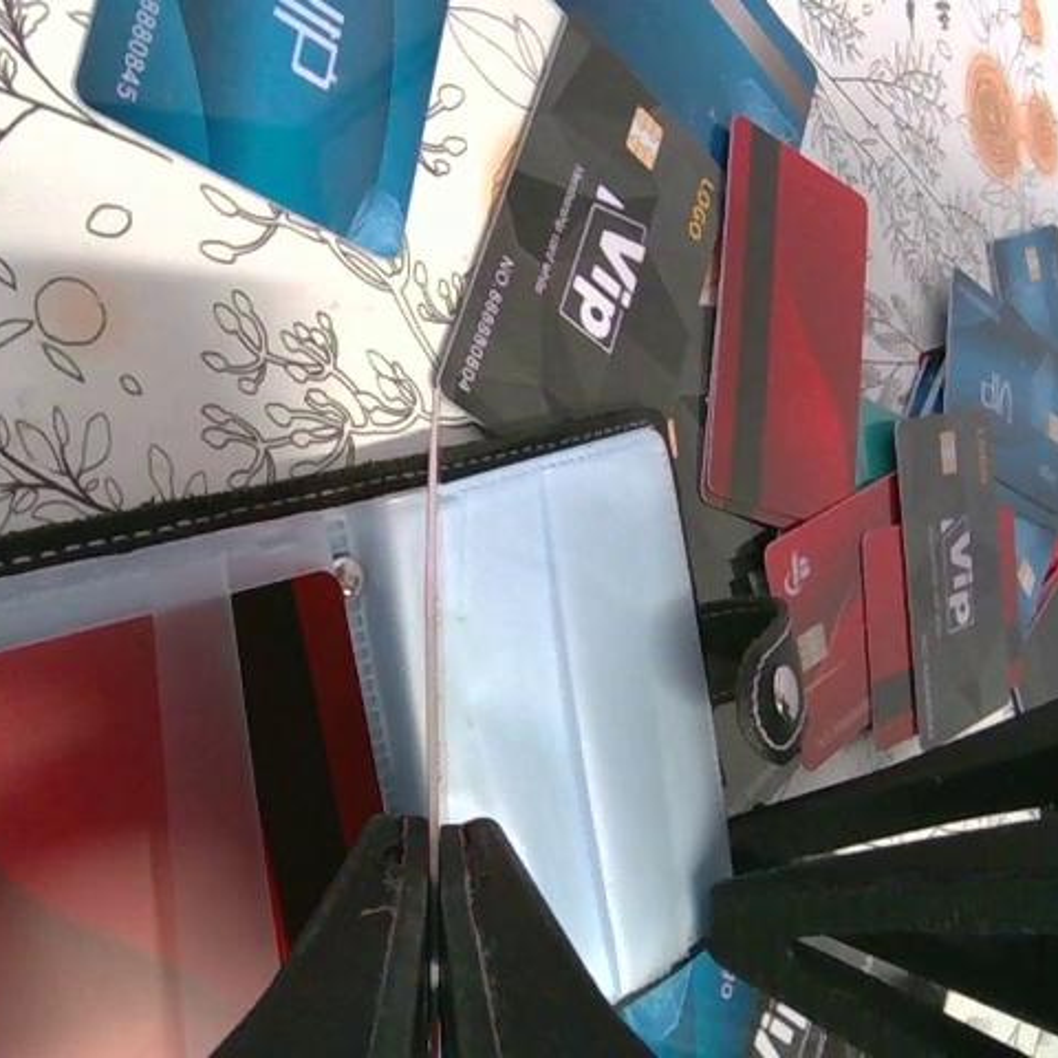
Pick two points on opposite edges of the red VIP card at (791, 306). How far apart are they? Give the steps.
Physical span ≈ 8.8 cm
Edges: (774, 525), (804, 156)
Apparent span = √((804 − 774)² + (525 − 156)²) = 370 px
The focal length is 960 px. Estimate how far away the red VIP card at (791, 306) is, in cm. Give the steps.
Distance = focal length × physical span ÷ apparent span = 960 × 8.8 ÷ 370 = 22.8 cm
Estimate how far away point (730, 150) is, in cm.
20.9
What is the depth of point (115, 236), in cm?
12.6
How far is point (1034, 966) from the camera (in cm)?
17.3
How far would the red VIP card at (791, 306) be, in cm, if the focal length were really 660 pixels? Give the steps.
Distance = focal length × physical span ÷ apparent span = 660 × 8.8 ÷ 370 = 15.7 cm
